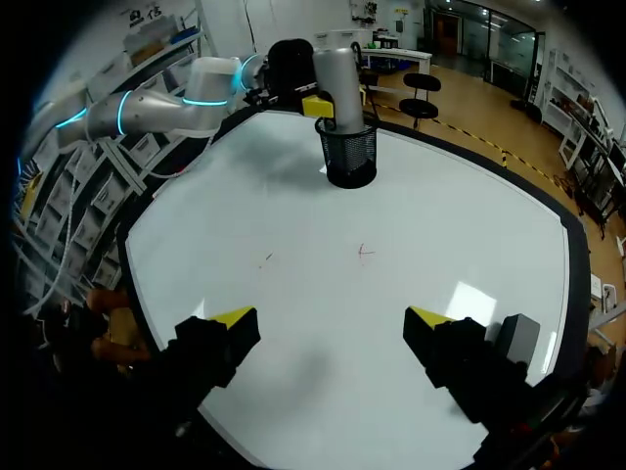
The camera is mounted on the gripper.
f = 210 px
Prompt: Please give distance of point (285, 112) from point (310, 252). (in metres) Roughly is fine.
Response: About 0.48 metres.

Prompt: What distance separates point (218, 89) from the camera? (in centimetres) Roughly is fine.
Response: About 30 centimetres.

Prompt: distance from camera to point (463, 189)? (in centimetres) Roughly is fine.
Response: About 28 centimetres.

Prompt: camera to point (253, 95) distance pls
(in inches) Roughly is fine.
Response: About 11 inches.

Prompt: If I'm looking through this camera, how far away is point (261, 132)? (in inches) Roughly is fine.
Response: About 18 inches.

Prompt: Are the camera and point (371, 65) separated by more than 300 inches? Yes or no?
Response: No.

